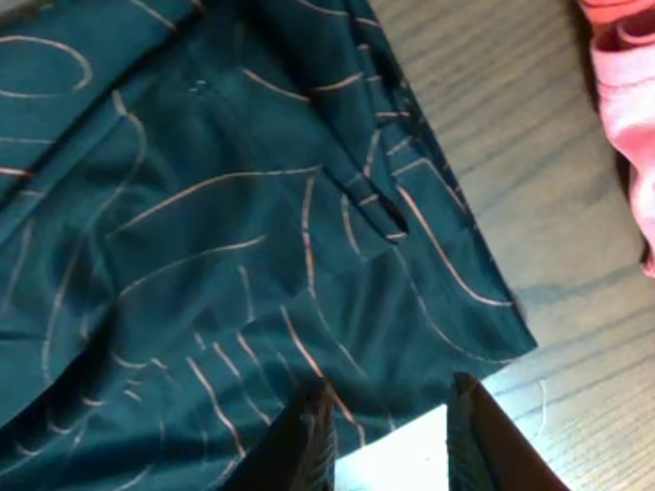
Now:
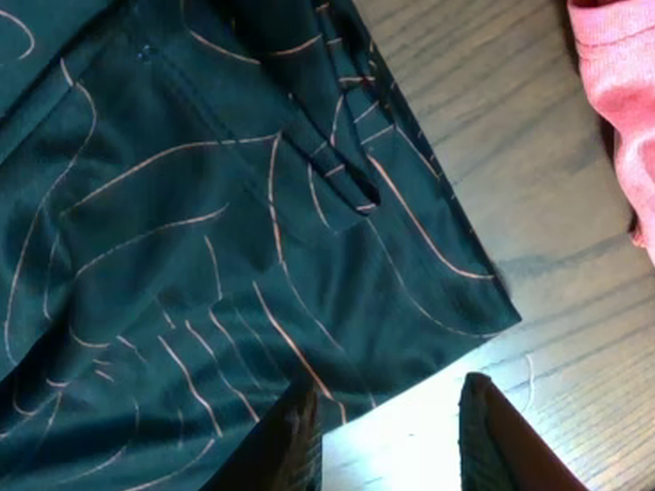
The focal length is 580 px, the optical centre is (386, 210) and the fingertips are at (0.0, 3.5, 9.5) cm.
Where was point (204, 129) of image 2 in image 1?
[250, 160]
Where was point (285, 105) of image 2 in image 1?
[326, 138]
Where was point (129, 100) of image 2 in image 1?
[178, 130]
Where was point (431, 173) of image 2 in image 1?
[456, 204]
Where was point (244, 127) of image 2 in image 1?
[288, 158]
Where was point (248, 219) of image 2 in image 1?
[283, 245]
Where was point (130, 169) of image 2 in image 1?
[175, 196]
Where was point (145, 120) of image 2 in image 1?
[192, 149]
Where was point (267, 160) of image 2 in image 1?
[304, 190]
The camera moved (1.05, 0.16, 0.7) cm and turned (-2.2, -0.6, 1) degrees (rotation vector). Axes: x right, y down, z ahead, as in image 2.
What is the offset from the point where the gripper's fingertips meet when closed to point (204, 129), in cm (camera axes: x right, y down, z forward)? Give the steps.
Match in image 1: (250, 160)
Lens distortion: small
With the camera's turn undone = (250, 160) rotated by (2.2, 0.6, -1) degrees = (255, 140)
Parallax in x = 255 − 204 = 51 px
Pixels from centre = 255 − 386 = -131 px
Depth = (focal length × move right − pixels from centre × move ahead) ÷ parallax = (580 × 1.05 − (-131) × 0.7) ÷ 51 = (609 − (-91.7)) ÷ 51 = 700.7 ÷ 51 = 13.7 cm
Right of the camera = (x − centre x) × depth ÷ focal length = (204 − 386) × 13.7 ÷ 580 = -4.3 cm
Down from the camera = (y − centre y) × depth ÷ focal length = (129 − 210) × 13.7 ÷ 580 = -1.9 cm
Offset = (right, down, depth) − fingertips = (-4.3, -1.9, 13.7) − (0.0, 3.5, 9.5) = (-4.3, -5.4, 4.2) cm
Between the fingers? no
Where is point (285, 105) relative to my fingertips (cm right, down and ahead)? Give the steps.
Match in image 1: (326, 138)
Lens distortion: small
With the camera's turn undone = (326, 138) rotated by (2.2, 0.6, -1) degrees = (330, 116)
Parallax in x = 330 − 285 = 45 px
Pixels from centre = 330 − 386 = -56 px
Depth = (focal length × move right − pixels from centre × move ahead) ÷ parallax = (580 × 1.05 − (-56) × 0.7) ÷ 45 = (609 − (-39.2)) ÷ 45 = 648.2 ÷ 45 = 14.4 cm
Right of the camera = (x − centre x) × depth ÷ focal length = (285 − 386) × 14.4 ÷ 580 = -2.5 cm
Down from the camera = (y − centre y) × depth ÷ focal length = (105 − 210) × 14.4 ÷ 580 = -2.6 cm
Offset = (right, down, depth) − fingertips = (-2.5, -2.6, 14.4) − (0.0, 3.5, 9.5) = (-2.5, -6.1, 4.9) cm
Between the fingers? no
